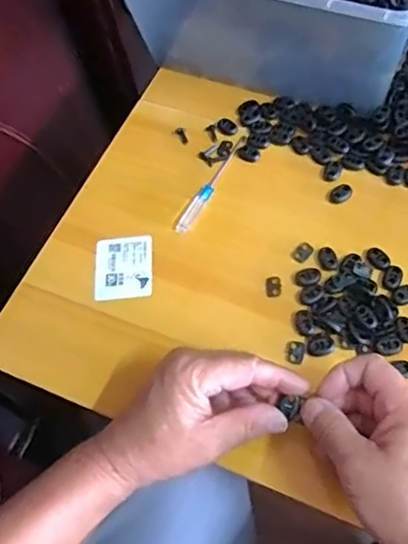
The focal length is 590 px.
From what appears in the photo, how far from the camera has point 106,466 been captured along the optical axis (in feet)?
1.285

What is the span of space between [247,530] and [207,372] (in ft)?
0.612

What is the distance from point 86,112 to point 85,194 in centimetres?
14.1

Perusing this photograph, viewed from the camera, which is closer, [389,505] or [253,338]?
[389,505]

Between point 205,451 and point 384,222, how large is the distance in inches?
10.00

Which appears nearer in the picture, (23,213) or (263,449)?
(263,449)

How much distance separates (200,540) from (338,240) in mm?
265

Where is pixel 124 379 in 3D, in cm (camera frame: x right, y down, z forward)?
(-6.3, 8.5, 48.2)

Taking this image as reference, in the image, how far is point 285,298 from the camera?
49.1 cm

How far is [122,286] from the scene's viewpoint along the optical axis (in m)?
0.517

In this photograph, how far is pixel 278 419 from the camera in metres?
0.407

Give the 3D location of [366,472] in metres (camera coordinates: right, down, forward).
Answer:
(0.099, 0.121, 0.360)

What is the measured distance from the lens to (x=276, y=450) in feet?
1.456

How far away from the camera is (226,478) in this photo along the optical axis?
48.0 centimetres

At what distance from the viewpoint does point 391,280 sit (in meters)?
0.481

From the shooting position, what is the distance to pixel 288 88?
58.7cm

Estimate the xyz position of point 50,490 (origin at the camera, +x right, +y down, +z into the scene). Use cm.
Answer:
(-9.8, 13.9, 39.1)

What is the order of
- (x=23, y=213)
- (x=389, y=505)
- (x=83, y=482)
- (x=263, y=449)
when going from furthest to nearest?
(x=23, y=213) → (x=263, y=449) → (x=83, y=482) → (x=389, y=505)

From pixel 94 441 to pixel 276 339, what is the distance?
0.527 feet

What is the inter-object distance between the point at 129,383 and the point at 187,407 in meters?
0.104

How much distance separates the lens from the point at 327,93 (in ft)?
1.864

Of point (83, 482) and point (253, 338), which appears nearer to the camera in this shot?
point (83, 482)

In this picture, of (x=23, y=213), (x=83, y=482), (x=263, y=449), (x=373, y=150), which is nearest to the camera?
(x=83, y=482)
